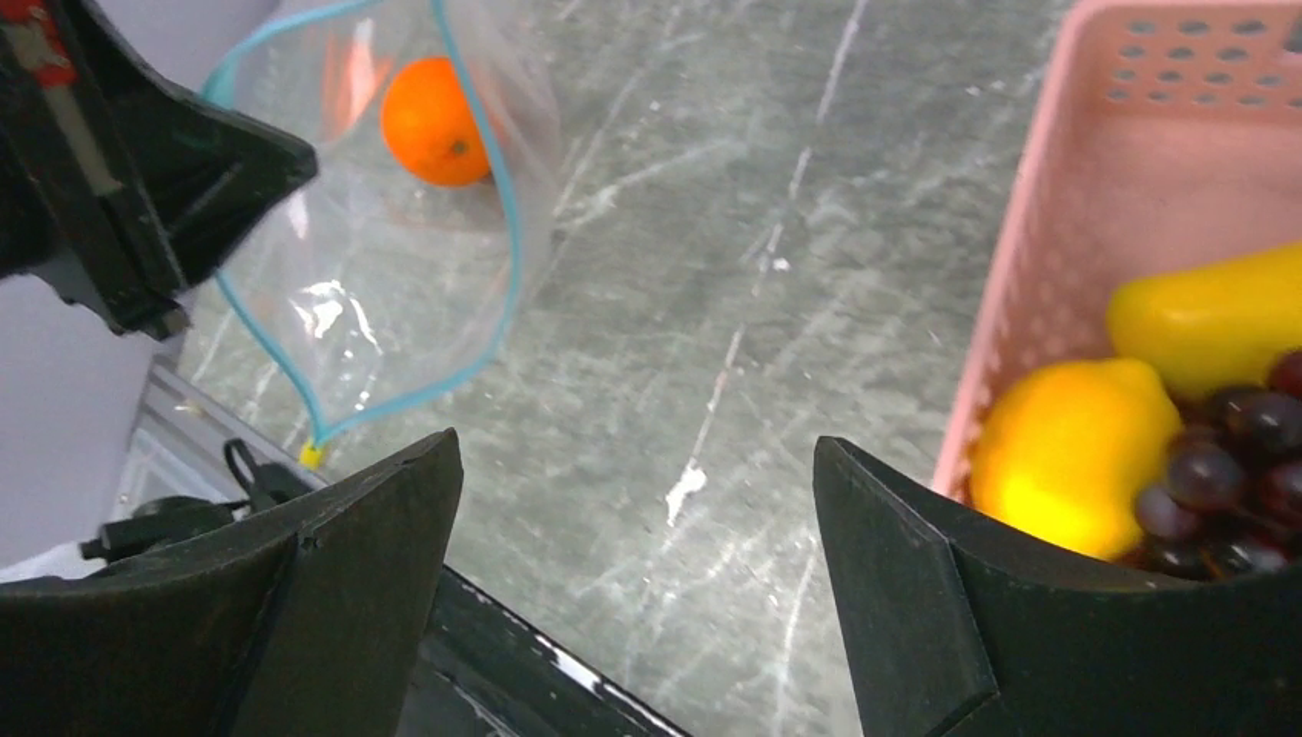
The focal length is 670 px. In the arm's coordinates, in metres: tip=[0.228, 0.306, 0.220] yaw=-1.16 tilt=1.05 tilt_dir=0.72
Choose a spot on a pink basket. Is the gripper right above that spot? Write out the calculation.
Pink basket: pixel (1159, 175)
Spot straight below the gripper: (849, 439)
Offset right in the picture ≈ 0.133 m
Offset up in the picture ≈ 0.111 m
Picture right, in the arm's axes = (cos(yaw), sin(yaw)) = (cos(-1.16), sin(-1.16)) = (0.399, -0.917)
Picture up, in the arm's axes = (-sin(yaw), cos(yaw)) = (0.917, 0.399)
Move = offset right * picture right + offset up * picture up = 0.133 * (0.399, -0.917) + 0.111 * (0.917, 0.399) = (0.155, -0.078) m
New position = tip + move = (0.228, 0.306) + (0.155, -0.078) = (0.383, 0.228) m
Distance to move = sqrt(0.155^2 + (-0.078)^2) = 0.174 m
Lined up (within 0.02 m)? 0.174 >= 0.02, so no
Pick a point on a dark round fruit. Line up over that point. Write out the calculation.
Dark round fruit: pixel (1204, 472)
Spot straight below the gripper: (849, 439)
Offset right in the picture ≈ 0.124 m
Offset up in the picture ≈ -0.008 m
Picture right, in the arm's axes = (cos(yaw), sin(yaw)) = (cos(-1.16), sin(-1.16)) = (0.399, -0.917)
Picture up, in the arm's axes = (-sin(yaw), cos(yaw)) = (0.917, 0.399)
Move = offset right * picture right + offset up * picture up = 0.124 * (0.399, -0.917) + (-0.008) * (0.917, 0.399) = (0.042, -0.117) m
New position = tip + move = (0.228, 0.306) + (0.042, -0.117) = (0.270, 0.189) m
Distance to move = sqrt(0.042^2 + (-0.117)^2) = 0.124 m
Lined up to begin with (within 0.02 m)? 0.124 >= 0.02, so no
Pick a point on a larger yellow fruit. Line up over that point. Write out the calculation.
Larger yellow fruit: pixel (1083, 426)
Spot straight below the gripper: (849, 439)
Offset right in the picture ≈ 0.095 m
Offset up in the picture ≈ 0.005 m
Picture right, in the arm's axes = (cos(yaw), sin(yaw)) = (cos(-1.16), sin(-1.16)) = (0.399, -0.917)
Picture up, in the arm's axes = (-sin(yaw), cos(yaw)) = (0.917, 0.399)
Move = offset right * picture right + offset up * picture up = 0.095 * (0.399, -0.917) + 0.005 * (0.917, 0.399) = (0.042, -0.085) m
New position = tip + move = (0.228, 0.306) + (0.042, -0.085) = (0.270, 0.221) m
Distance to move = sqrt(0.042^2 + (-0.085)^2) = 0.095 m
Lined up to begin with (within 0.02 m)? 0.095 >= 0.02, so no
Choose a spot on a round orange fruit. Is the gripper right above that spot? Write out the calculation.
Round orange fruit: pixel (427, 122)
Spot straight below the gripper: (849, 439)
Offset right in the picture ≈ -0.227 m
Offset up in the picture ≈ 0.187 m
Picture right, in the arm's axes = (cos(yaw), sin(yaw)) = (cos(-1.16), sin(-1.16)) = (0.399, -0.917)
Picture up, in the arm's axes = (-sin(yaw), cos(yaw)) = (0.917, 0.399)
Move = offset right * picture right + offset up * picture up = -0.227 * (0.399, -0.917) + 0.187 * (0.917, 0.399) = (0.081, 0.283) m
New position = tip + move = (0.228, 0.306) + (0.081, 0.283) = (0.309, 0.589) m
Distance to move = sqrt(0.081^2 + 0.283^2) = 0.294 m
Lined up (within 0.02 m)? 0.294 >= 0.02, so no
